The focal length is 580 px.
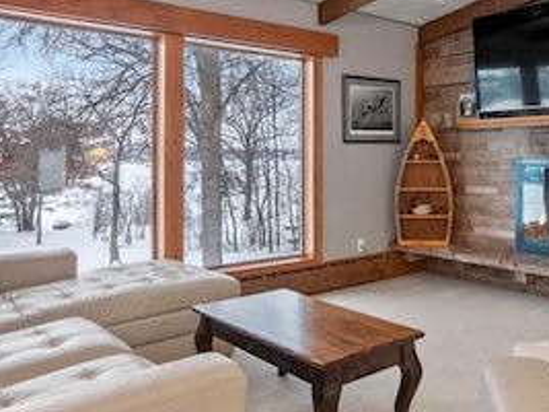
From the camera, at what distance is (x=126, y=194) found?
4.37 meters

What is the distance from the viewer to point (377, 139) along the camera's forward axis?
524 cm

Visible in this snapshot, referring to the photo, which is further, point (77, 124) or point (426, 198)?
point (426, 198)

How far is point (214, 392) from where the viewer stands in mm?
1540

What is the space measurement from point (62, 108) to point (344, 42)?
87.6 inches

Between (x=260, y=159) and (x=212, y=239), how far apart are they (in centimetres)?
72

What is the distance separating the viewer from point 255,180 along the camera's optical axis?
4826 mm

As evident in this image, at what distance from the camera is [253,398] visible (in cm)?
293

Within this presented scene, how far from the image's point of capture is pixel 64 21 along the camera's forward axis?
4043 millimetres

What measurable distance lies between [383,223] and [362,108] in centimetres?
109

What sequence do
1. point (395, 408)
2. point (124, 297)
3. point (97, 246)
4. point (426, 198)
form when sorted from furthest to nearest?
point (426, 198) → point (97, 246) → point (124, 297) → point (395, 408)

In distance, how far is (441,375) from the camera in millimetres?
3011

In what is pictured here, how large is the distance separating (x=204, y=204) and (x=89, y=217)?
77 centimetres

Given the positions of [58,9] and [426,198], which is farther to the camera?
[426,198]

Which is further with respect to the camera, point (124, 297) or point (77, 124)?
point (77, 124)

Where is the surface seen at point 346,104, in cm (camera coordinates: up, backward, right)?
(90, -503, 65)

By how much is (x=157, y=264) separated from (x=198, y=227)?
2.86ft

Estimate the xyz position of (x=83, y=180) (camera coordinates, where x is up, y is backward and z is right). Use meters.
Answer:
(0.20, -4.23, -1.18)

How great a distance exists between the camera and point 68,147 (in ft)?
13.7

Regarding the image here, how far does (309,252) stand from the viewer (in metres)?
5.01

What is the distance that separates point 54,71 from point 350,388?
2732 mm

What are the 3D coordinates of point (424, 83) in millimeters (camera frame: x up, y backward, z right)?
(1215, -5466, 1488)

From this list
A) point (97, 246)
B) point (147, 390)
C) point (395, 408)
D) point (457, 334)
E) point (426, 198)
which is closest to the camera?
point (147, 390)
